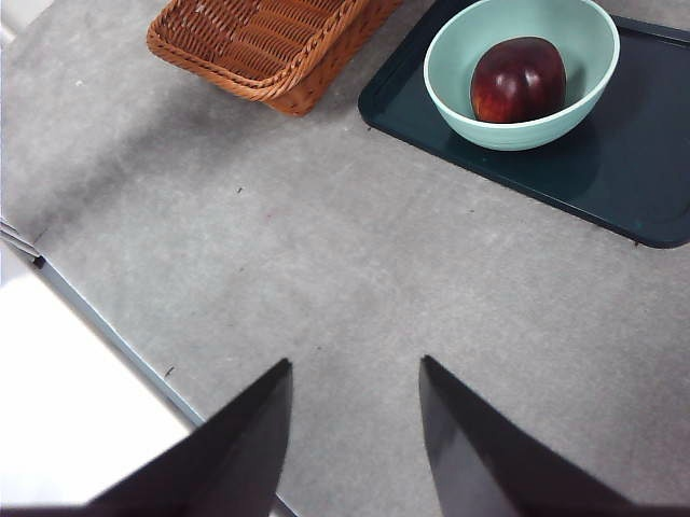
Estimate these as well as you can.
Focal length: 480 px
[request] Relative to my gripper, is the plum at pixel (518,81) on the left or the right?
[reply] Right.
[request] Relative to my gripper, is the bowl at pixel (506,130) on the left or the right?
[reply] Right.
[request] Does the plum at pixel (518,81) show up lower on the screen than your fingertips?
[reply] No.
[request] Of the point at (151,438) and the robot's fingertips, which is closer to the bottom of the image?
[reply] The point at (151,438).
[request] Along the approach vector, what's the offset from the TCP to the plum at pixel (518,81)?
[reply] Roughly 8.9 in.
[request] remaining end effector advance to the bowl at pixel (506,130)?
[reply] Roughly 7.9 in.
